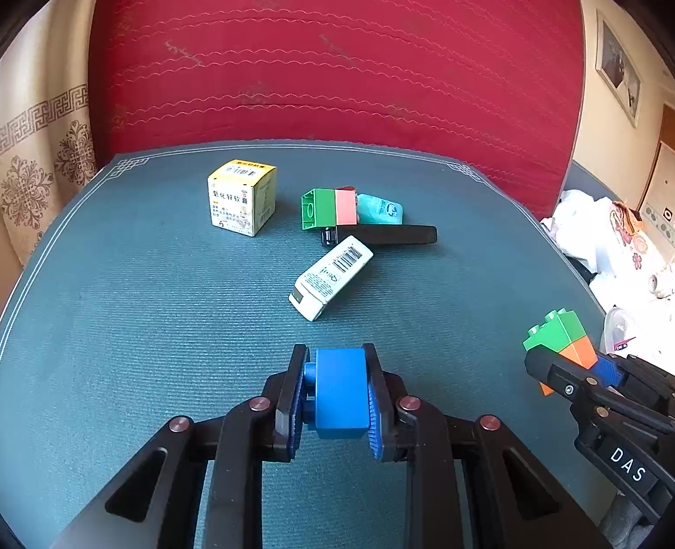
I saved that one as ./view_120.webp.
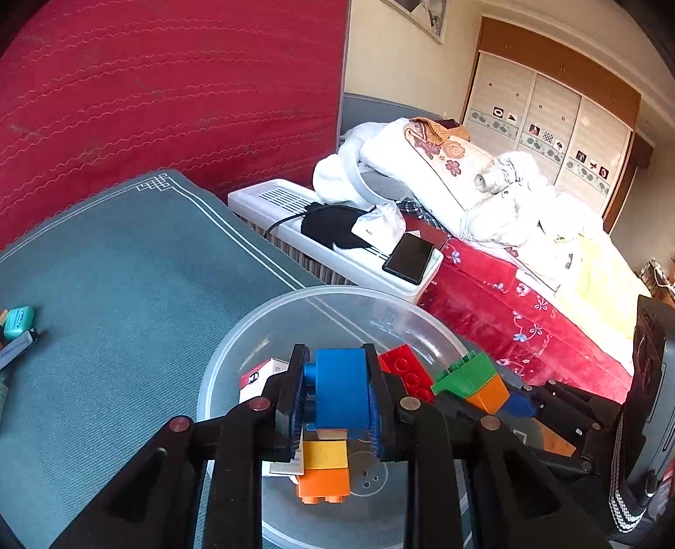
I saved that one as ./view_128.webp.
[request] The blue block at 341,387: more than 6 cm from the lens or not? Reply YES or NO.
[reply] YES
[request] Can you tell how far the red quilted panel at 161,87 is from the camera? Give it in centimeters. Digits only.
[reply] 41.1
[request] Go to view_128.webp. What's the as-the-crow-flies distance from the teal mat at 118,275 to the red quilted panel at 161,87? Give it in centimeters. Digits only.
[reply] 49.4
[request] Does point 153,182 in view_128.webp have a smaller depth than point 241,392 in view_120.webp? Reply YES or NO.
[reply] NO
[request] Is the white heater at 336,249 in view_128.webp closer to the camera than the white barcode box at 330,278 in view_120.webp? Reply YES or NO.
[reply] NO
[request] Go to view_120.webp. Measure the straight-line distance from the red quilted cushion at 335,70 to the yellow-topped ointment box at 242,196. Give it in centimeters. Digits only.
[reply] 43.8
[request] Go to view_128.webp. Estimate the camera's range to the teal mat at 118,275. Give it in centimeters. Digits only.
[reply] 24.1
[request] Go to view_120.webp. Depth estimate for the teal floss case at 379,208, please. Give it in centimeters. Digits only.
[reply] 25.8
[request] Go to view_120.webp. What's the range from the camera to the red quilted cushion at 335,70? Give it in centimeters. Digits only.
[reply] 43.7
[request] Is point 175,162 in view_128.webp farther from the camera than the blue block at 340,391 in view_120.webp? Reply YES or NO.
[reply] YES
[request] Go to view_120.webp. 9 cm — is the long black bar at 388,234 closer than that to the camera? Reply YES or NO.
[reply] NO
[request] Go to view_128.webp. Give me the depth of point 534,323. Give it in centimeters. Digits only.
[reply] 86.6
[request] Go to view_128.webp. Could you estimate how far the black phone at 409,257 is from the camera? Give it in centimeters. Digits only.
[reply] 53.1
